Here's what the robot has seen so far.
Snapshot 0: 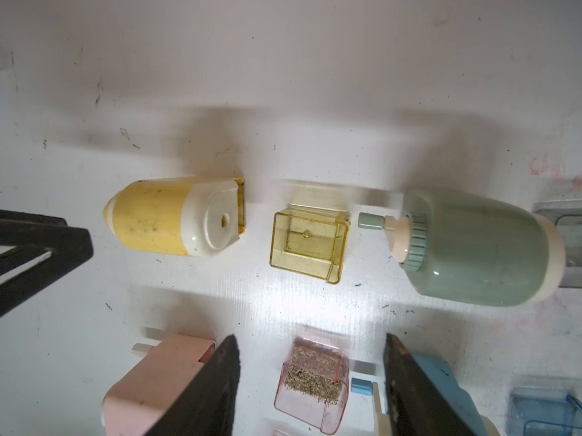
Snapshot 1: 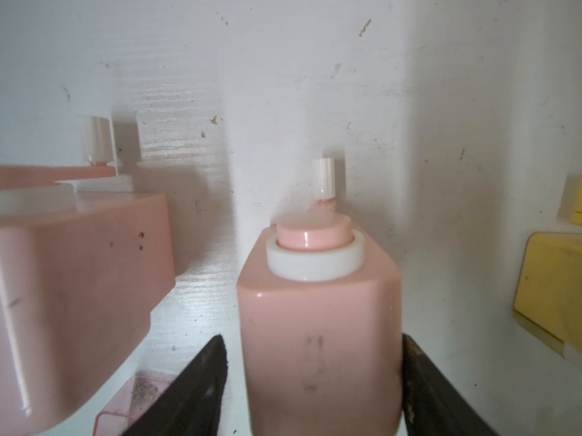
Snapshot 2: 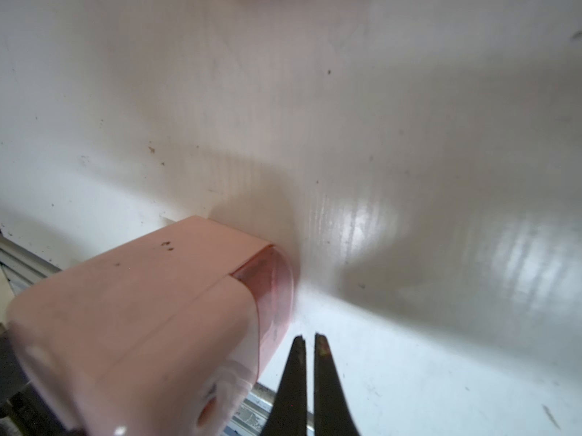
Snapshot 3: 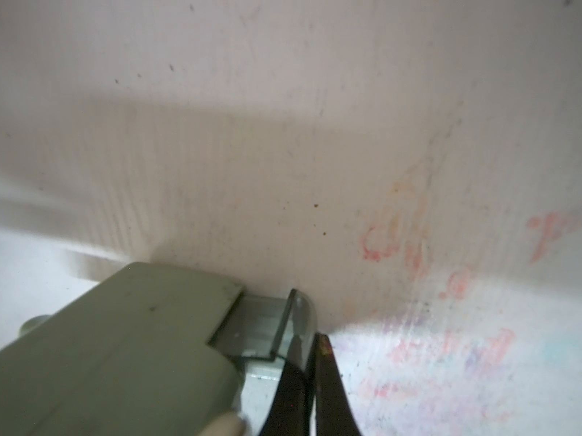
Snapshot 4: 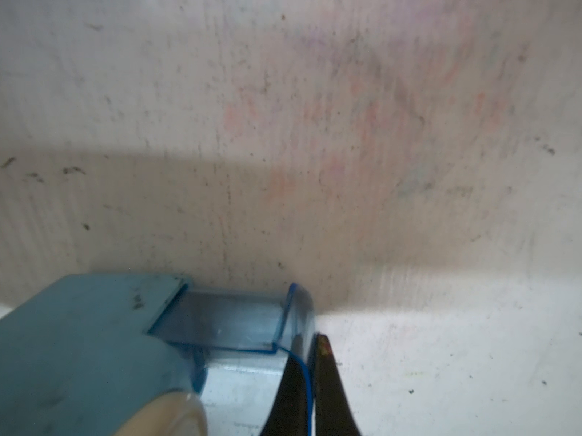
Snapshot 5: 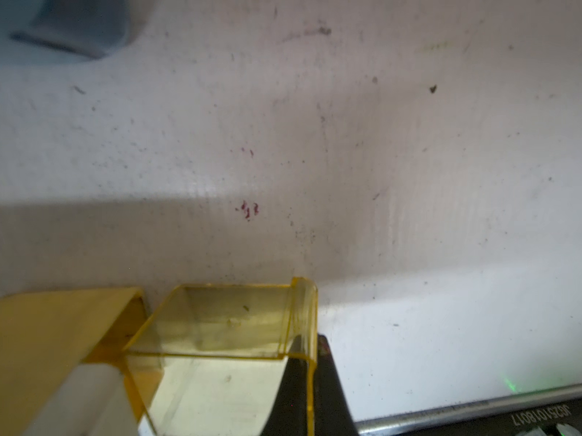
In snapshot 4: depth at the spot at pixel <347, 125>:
80 mm.
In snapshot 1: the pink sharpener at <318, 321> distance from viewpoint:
72 mm.
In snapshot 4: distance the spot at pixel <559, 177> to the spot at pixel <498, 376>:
95 mm.
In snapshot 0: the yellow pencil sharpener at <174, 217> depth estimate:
146 mm.
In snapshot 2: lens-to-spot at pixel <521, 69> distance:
59 mm.
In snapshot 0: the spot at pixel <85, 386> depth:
302 mm.
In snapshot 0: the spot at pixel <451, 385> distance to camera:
183 mm.
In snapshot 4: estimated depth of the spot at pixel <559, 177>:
82 mm.
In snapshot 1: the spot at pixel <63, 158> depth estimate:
130 mm.
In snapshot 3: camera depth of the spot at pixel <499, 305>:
80 mm.
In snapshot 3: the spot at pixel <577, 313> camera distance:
76 mm.
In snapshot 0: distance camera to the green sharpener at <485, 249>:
118 mm.
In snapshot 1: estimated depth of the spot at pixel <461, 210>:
145 mm.
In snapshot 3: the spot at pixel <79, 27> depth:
78 mm.
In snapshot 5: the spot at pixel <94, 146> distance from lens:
85 mm.
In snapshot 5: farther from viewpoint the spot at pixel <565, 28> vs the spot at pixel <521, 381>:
The spot at pixel <521, 381>.
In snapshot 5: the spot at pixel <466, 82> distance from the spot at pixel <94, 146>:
133 mm.
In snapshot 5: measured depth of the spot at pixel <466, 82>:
86 mm.
